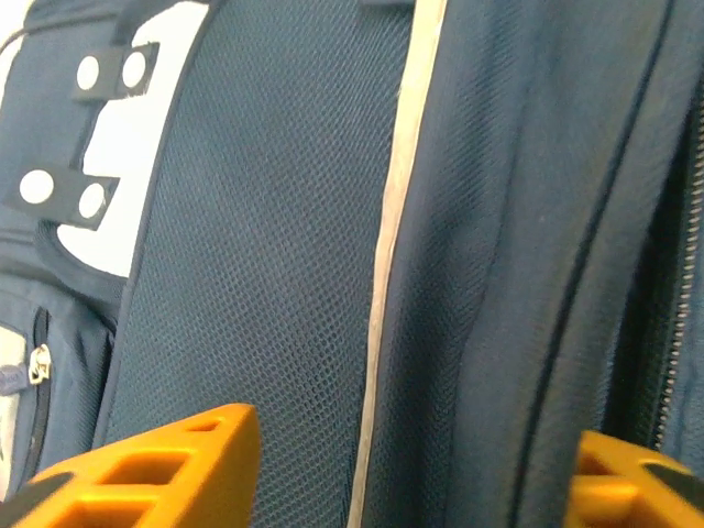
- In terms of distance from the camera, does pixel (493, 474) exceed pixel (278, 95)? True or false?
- false
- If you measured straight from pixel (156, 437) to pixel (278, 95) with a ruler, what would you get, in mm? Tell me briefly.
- About 98 mm, straight-line.
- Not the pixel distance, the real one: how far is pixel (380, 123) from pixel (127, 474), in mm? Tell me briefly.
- approx 97 mm
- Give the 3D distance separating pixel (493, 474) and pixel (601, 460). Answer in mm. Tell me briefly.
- About 16 mm.
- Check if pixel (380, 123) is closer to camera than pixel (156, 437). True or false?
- false
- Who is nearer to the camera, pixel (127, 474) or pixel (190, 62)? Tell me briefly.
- Looks like pixel (127, 474).
